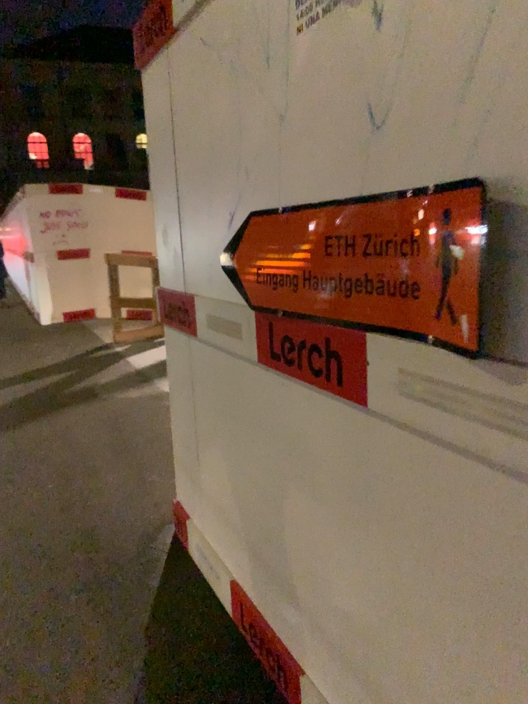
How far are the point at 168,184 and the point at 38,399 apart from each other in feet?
11.3

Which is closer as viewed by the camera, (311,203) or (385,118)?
(385,118)

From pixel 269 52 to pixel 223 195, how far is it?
47 cm

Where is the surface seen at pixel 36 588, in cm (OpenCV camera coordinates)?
(-89, 95, 231)

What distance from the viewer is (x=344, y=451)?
4.15ft

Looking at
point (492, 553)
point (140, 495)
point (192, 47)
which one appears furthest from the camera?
point (140, 495)

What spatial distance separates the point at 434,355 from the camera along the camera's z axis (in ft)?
3.05

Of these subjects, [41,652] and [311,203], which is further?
[41,652]

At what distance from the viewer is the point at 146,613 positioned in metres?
2.11

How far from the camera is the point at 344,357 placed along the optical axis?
1.17m

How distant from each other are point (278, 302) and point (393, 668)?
0.81 meters

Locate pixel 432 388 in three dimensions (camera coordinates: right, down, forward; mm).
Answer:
(270, 69, 942)

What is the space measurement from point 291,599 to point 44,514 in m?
1.75

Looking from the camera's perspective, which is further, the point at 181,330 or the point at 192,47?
the point at 181,330

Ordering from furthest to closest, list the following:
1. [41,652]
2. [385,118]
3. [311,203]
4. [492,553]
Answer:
[41,652] → [311,203] → [385,118] → [492,553]

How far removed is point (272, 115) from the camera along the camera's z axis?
52.4 inches

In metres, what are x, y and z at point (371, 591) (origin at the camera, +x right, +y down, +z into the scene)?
(0.23, 0.52, 1.24)

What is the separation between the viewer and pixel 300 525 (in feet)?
4.92

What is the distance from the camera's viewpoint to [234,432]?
1864mm

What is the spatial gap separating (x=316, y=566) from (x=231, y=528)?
1.91 feet

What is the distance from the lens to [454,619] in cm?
100

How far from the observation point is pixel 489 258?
811 mm

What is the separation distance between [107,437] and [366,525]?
2996 mm
